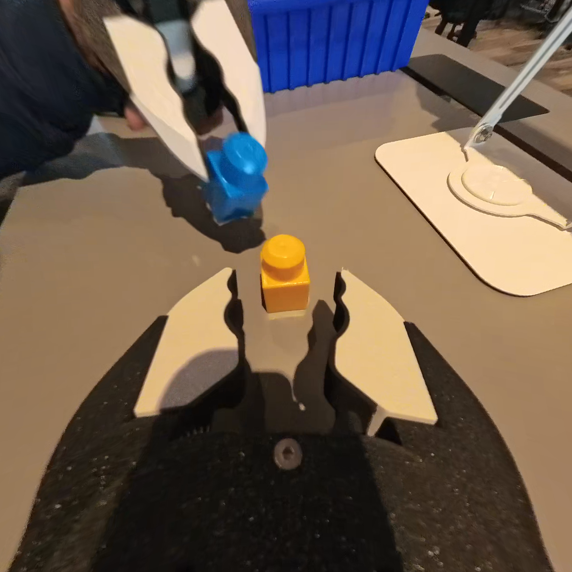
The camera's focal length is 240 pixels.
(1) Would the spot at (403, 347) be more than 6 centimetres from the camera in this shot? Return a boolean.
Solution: True
